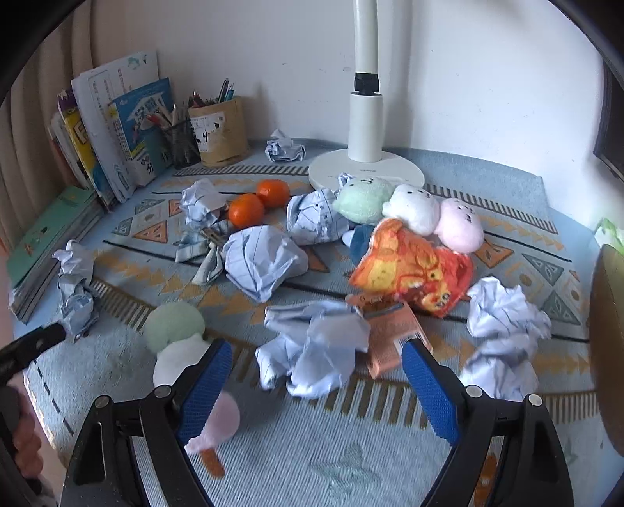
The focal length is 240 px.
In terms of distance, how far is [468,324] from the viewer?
15.1 cm

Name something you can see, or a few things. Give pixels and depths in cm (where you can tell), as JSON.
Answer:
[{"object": "crumpled lined paper ball", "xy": [316, 346], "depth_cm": 11.7}, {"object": "small orange box", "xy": [390, 332], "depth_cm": 14.8}, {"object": "shiny orange snack bag", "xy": [417, 268], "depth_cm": 14.2}, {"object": "plush dango stick", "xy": [183, 343], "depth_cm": 14.1}, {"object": "brown bowl", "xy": [606, 343]}]

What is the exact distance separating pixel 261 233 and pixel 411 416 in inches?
6.70

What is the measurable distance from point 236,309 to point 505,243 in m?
0.30

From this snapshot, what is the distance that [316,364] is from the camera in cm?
11.6

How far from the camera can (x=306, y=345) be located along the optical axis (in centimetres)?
11.9

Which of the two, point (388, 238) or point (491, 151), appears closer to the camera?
point (388, 238)

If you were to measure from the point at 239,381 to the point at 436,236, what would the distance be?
0.555 feet

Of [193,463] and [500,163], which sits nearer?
[193,463]

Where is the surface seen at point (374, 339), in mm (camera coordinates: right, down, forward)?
(38, 41, 145)

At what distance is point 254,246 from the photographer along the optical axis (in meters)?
0.18

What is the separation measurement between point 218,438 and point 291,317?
0.287 ft

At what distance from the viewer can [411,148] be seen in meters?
0.34

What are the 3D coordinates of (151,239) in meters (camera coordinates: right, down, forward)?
(-0.217, -0.049, 0.264)

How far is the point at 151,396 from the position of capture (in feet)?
0.20

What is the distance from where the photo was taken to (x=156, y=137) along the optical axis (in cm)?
36.4

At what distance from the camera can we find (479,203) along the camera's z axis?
27.2 cm
